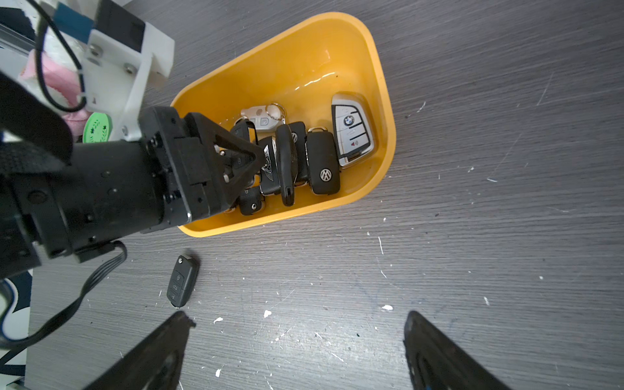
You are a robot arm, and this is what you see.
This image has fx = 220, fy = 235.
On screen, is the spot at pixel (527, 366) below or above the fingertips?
below
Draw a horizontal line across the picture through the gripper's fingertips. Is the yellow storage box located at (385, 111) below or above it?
above
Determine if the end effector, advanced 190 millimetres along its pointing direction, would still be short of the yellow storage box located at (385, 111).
no
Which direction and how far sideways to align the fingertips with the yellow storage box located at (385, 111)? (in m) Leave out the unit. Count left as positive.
-0.062
